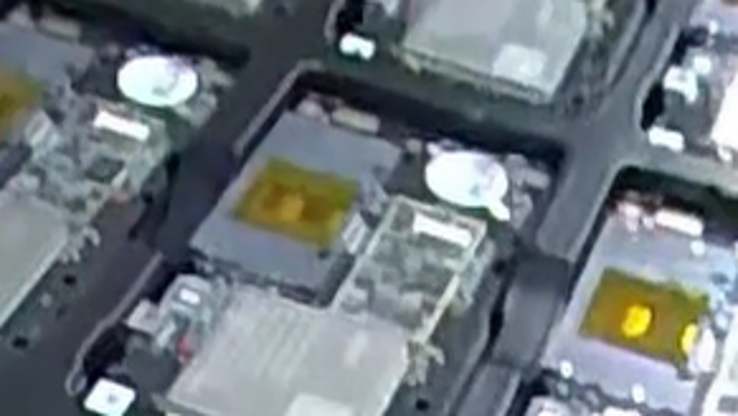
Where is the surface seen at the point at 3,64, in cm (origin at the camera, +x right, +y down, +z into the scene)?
(-9.2, -3.6, 45.3)

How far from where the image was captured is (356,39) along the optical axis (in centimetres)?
48.6

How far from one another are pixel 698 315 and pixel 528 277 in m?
0.039

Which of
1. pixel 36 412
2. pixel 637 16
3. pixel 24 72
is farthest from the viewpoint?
pixel 637 16

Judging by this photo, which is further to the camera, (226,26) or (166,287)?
(226,26)

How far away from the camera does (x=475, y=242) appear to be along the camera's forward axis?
0.435m

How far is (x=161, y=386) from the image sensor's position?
1.255 feet

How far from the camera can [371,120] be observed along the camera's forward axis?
18.23 inches

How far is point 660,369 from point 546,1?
15.0 cm

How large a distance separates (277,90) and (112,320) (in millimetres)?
96

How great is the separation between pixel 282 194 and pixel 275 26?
6.7 cm

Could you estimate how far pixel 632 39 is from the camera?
503 mm

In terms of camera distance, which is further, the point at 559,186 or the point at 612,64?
the point at 612,64

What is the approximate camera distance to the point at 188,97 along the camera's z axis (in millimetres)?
465

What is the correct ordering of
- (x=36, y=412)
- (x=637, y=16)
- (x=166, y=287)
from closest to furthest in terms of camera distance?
(x=36, y=412) < (x=166, y=287) < (x=637, y=16)

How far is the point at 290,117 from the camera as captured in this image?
1.498 ft

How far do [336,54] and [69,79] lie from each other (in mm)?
72

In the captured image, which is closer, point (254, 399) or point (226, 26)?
point (254, 399)

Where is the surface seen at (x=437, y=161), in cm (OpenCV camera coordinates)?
(1.7, -1.2, 45.6)

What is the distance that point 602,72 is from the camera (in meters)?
0.494

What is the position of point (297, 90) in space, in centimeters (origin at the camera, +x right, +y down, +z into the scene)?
(-1.8, -3.0, 46.7)

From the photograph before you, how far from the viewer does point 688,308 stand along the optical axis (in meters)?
0.422
